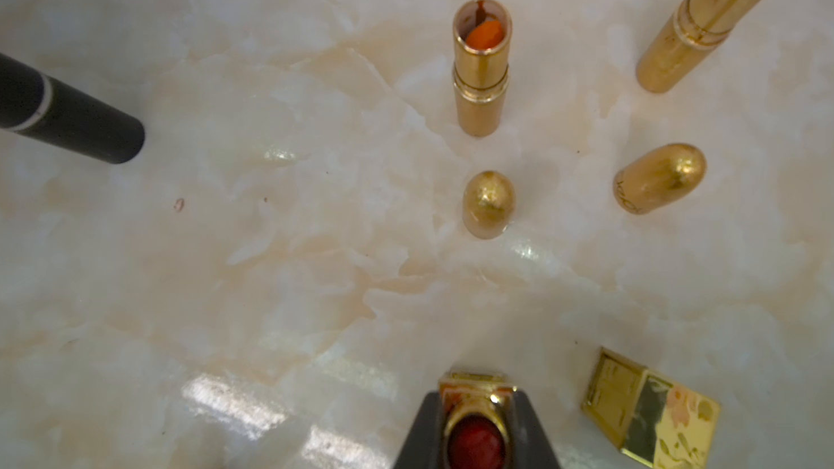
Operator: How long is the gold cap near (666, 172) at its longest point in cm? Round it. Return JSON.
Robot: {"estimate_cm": 4}
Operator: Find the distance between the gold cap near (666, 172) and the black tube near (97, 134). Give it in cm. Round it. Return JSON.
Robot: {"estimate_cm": 20}
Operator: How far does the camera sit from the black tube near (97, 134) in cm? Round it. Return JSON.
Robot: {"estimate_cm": 14}
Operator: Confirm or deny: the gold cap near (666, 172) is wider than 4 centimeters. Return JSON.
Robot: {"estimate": false}
